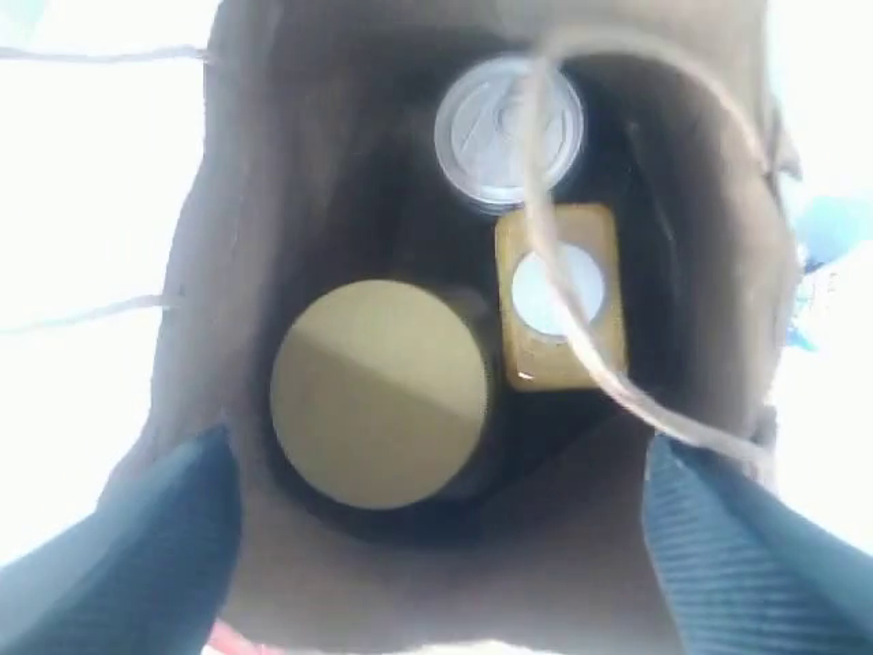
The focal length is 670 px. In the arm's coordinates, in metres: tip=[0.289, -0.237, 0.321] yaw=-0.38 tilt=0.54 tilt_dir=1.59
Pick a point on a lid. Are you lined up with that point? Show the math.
Lid: at (379, 385)
Spot straight below the gripper: (542, 418)
Offset right in the image ≈ -0.056 m
Offset up in the image ≈ 0.017 m
Image right, in the arm's axes = (cos(yaw), sin(yaw)) = (cos(-0.38), sin(-0.38)) = (0.929, -0.371)
Image up, in the arm's axes = (-sin(yaw), cos(yaw)) = (0.371, 0.929)
Move = offset right · image right + offset up · image up = -0.056 · (0.929, -0.371) + 0.017 · (0.371, 0.929) = (-0.046, 0.037) m
New position = tip + move = (0.289, -0.237) + (-0.046, 0.037) = (0.243, -0.200) m
Length of the move = √((-0.046)² + 0.037²) = 0.059 m
Lined up (within 0.02 m)? 0.059 ≥ 0.02, so no
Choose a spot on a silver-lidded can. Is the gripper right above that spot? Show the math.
Silver-lidded can: at (478, 133)
Spot straight below the gripper: (542, 418)
Offset right in the image ≈ -0.022 m
Offset up in the image ≈ 0.132 m
Image right, in the arm's axes = (cos(yaw), sin(yaw)) = (cos(-0.38), sin(-0.38)) = (0.929, -0.371)
Image up, in the arm's axes = (-sin(yaw), cos(yaw)) = (0.371, 0.929)
Move = offset right · image right + offset up · image up = -0.022 · (0.929, -0.371) + 0.132 · (0.371, 0.929) = (0.029, 0.131) m
New position = tip + move = (0.289, -0.237) + (0.029, 0.131) = (0.318, -0.106) m
Length of the move = √(0.029² + 0.131²) = 0.134 m
Lined up (within 0.02 m)? 0.134 ≥ 0.02, so no
